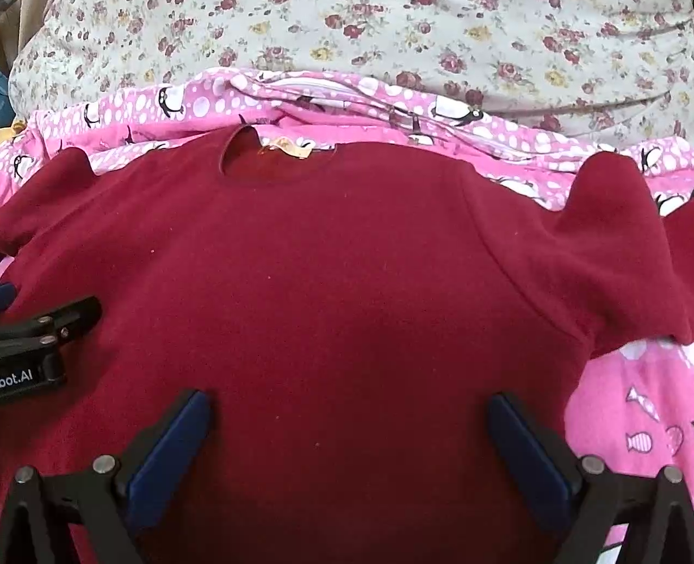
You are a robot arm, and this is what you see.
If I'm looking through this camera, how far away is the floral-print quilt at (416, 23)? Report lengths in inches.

That's 11 inches.

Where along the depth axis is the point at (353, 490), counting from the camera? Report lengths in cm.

It's roughly 8 centimetres from the lens.

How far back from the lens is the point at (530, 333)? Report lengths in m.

The camera is 0.12 metres from the point at (530, 333).

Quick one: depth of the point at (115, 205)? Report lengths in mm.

Somewhere near 214 millimetres.

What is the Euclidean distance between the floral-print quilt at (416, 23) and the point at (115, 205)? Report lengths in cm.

Straight line: 36 centimetres.

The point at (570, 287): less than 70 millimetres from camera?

No

